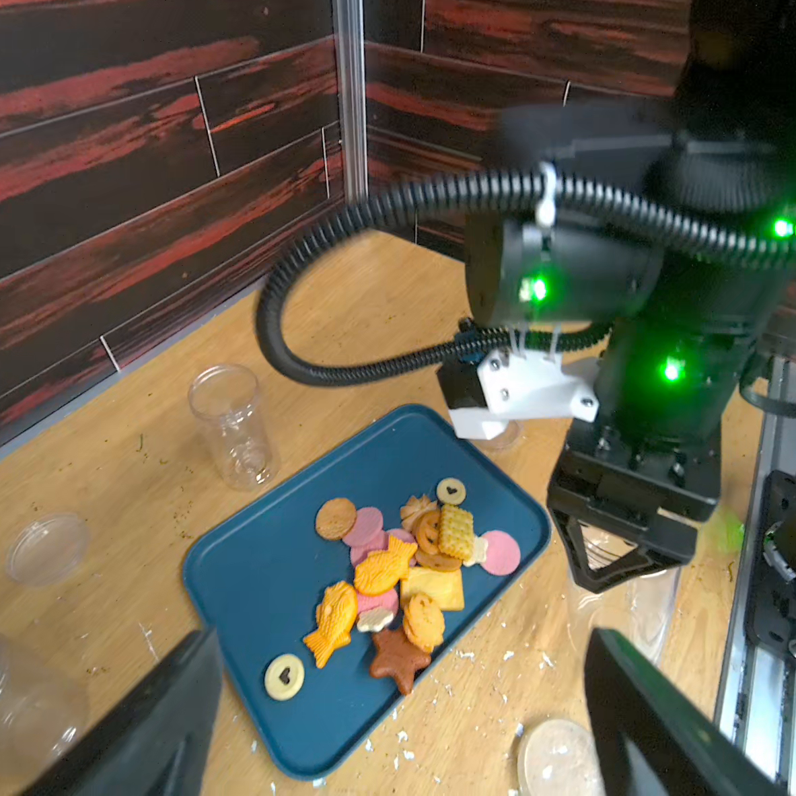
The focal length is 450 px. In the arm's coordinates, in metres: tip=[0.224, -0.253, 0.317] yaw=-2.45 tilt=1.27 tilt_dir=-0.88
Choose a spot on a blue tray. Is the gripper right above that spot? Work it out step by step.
Blue tray: at (264, 583)
Spot straight below the gripper: below the picture
Error right in the picture: about -0.116 m
Error up in the picture: about 0.153 m
Picture right, in the arm's axes = (cos(yaw), sin(yaw)) = (cos(-2.45), sin(-2.45)) = (-0.770, -0.638)
Picture up, in the arm's axes = (-sin(yaw), cos(yaw)) = (0.638, -0.770)
Move = error right * picture right + error up * picture up = -0.116 * (-0.770, -0.638) + 0.153 * (0.638, -0.770) = (0.187, -0.044) m
New position = tip + move = (0.224, -0.253) + (0.187, -0.044) = (0.411, -0.297) m
Length of the move = sqrt(0.187^2 + (-0.044)^2) = 0.192 m
Lined up (within 0.02 m)? 0.192 >= 0.02, so no
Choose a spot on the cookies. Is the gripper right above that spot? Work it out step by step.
Cookies: at (397, 569)
Spot straight below the gripper: below the picture
Error right in the picture: about 0.005 m
Error up in the picture: about 0.155 m
Picture right, in the arm's axes = (cos(yaw), sin(yaw)) = (cos(-2.45), sin(-2.45)) = (-0.770, -0.638)
Picture up, in the arm's axes = (-sin(yaw), cos(yaw)) = (0.638, -0.770)
Move = error right * picture right + error up * picture up = 0.005 * (-0.770, -0.638) + 0.155 * (0.638, -0.770) = (0.095, -0.123) m
New position = tip + move = (0.224, -0.253) + (0.095, -0.123) = (0.319, -0.376) m
Length of the move = sqrt(0.095^2 + (-0.123)^2) = 0.155 m
Lined up (within 0.02 m)? 0.155 >= 0.02, so no
